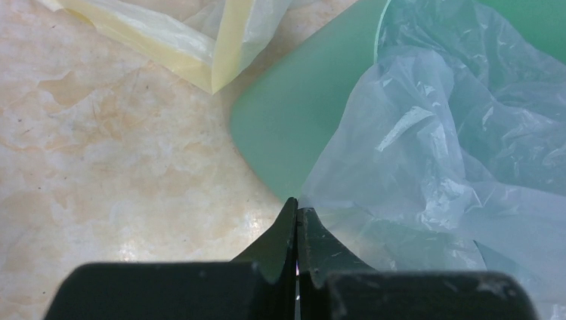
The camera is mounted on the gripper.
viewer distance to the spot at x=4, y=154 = 29.1 centimeters.
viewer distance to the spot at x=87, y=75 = 32.0 centimeters.
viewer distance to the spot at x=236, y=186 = 38.6 centimeters.
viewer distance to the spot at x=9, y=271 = 29.1 centimeters.
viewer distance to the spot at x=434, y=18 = 26.0 centimeters.
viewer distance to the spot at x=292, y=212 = 12.5 centimeters.
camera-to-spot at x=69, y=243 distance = 31.1 centimeters.
